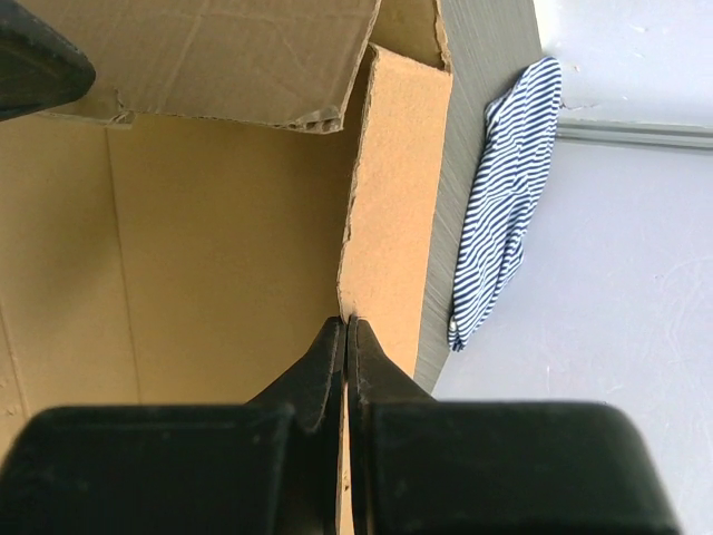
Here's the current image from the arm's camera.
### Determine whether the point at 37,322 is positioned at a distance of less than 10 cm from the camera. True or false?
false

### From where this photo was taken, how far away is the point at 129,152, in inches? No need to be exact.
9 in

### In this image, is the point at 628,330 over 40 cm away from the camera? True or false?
true

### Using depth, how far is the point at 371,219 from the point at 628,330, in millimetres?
646 mm

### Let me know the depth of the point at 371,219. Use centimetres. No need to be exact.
13 cm

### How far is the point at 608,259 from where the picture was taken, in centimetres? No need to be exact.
68 cm

